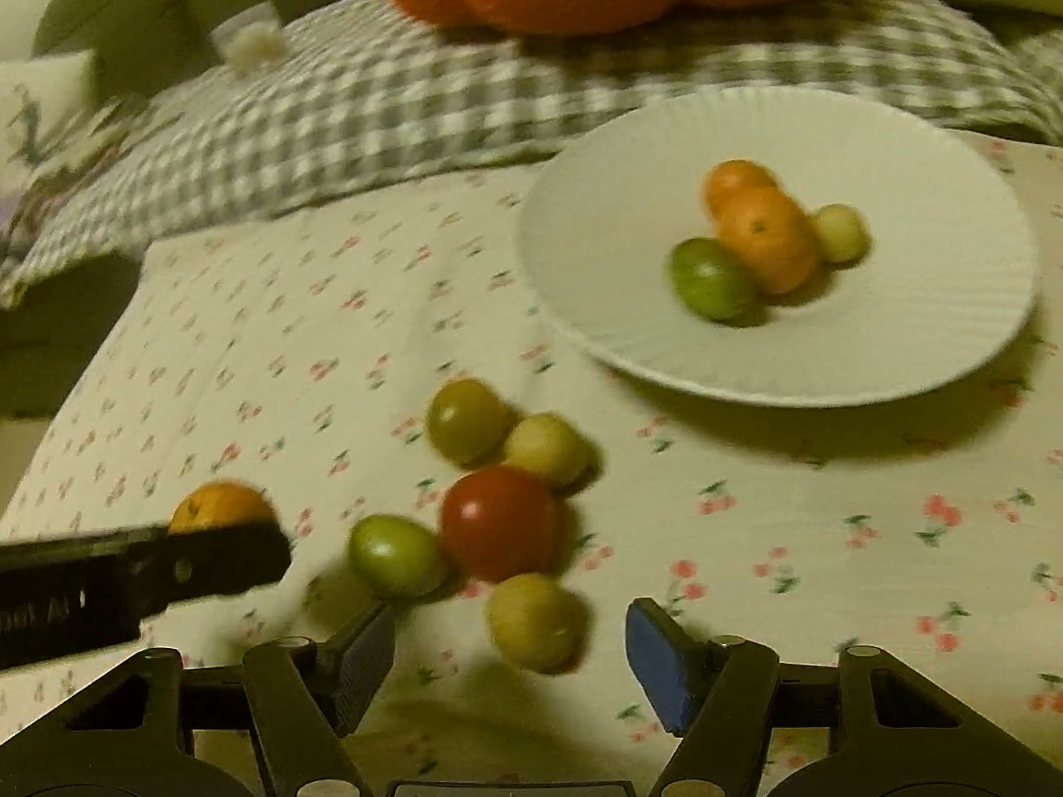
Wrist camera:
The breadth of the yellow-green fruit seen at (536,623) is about 3.1 centimeters.
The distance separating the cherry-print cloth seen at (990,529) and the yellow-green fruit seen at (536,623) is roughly 14.7 centimeters.
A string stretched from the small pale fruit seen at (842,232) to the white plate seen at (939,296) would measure 5.1 centimeters.
